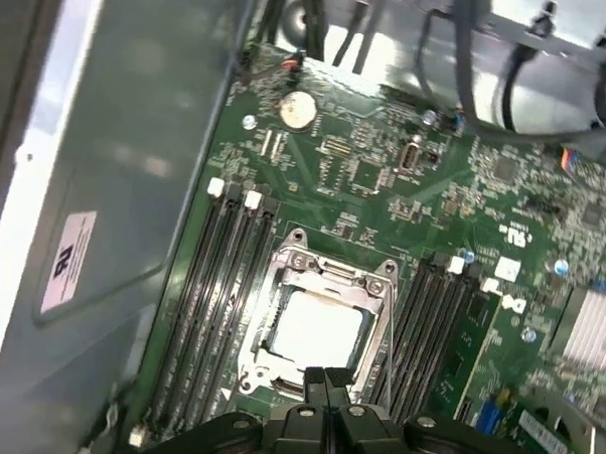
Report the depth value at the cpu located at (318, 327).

0.228m.

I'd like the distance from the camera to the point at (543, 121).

0.242m.

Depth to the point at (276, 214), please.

0.231m.

